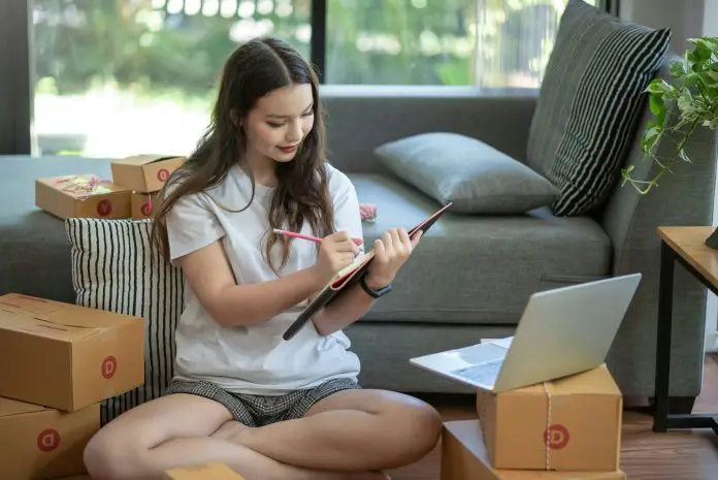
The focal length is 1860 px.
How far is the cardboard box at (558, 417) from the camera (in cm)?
284.2
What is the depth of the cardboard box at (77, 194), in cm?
404.9
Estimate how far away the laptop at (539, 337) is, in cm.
283.0
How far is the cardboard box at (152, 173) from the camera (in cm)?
406.1
